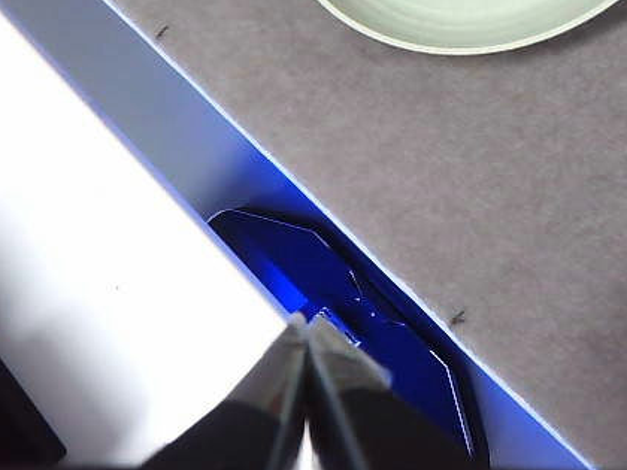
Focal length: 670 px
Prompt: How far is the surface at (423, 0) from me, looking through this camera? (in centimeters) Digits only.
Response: 33.0

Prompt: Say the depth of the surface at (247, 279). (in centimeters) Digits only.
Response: 34.1

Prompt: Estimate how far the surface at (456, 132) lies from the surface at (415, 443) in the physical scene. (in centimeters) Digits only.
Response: 25.5

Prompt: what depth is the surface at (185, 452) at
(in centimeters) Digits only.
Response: 8.3

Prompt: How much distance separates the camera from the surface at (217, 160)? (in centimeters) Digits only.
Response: 118.9

